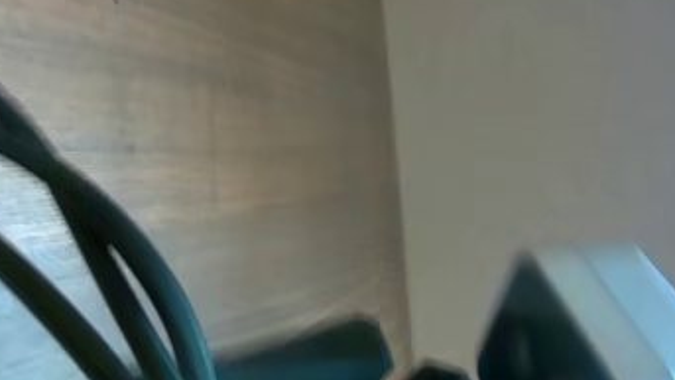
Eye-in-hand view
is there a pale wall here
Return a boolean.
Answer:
true
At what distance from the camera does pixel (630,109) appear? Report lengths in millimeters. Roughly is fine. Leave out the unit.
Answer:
803
